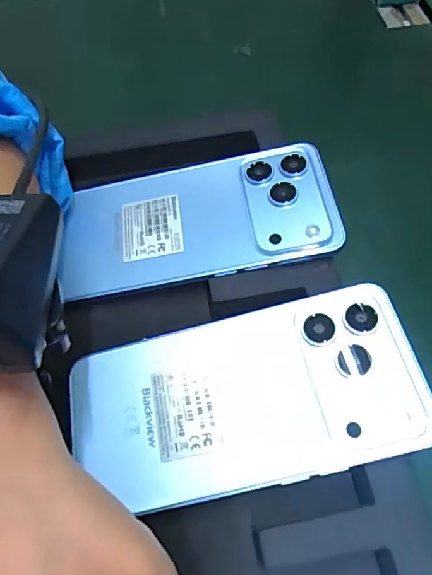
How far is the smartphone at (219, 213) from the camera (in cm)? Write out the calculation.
Edge pixels: (61, 250), (334, 195)
Actual size across the line of sight ≈ 16.2 cm
Apparent size = sqrt((334 - 61)^2 + (250 - 195)^2) = 278 px
Focal length ≈ 480 px
Depth = focal length * actual size / apparent size = 480 * 16.2 / 278 = 28.0 cm
